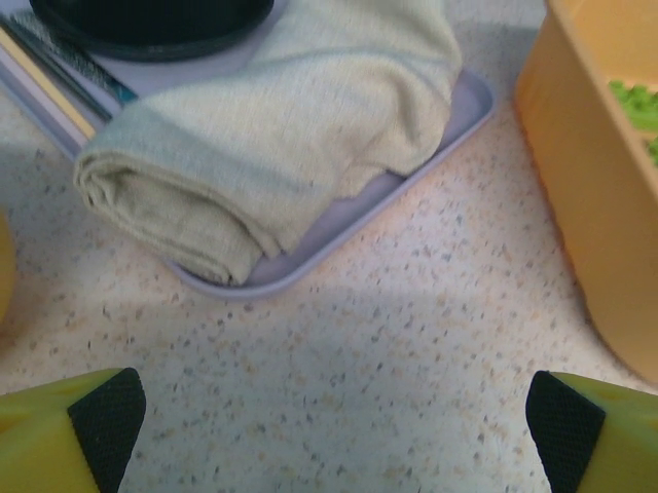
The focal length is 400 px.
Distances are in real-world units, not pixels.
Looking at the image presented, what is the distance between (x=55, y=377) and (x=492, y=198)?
0.21m

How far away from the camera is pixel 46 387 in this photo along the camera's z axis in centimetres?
7.9

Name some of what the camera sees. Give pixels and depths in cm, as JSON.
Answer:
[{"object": "flat tray", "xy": [458, 108], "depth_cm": 24.7}]

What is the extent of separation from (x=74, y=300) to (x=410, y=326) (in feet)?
0.45

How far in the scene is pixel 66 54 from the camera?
0.767 feet

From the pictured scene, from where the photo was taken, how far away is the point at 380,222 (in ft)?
0.65

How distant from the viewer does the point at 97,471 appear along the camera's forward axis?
77 millimetres

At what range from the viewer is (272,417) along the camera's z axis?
0.467 ft

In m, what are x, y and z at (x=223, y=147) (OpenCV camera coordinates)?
(-0.041, -0.038, 0.155)

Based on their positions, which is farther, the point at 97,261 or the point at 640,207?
the point at 97,261

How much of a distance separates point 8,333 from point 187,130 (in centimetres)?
10.2

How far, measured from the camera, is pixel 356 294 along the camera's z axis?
6.85 inches

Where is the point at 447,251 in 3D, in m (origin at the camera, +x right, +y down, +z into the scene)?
(0.057, 0.002, 0.192)

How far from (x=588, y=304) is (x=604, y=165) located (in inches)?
2.39

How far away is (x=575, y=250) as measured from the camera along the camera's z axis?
0.19 m

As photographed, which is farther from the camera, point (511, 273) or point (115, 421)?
point (511, 273)

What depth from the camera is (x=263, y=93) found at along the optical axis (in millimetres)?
165

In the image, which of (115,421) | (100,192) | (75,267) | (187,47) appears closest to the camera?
(115,421)
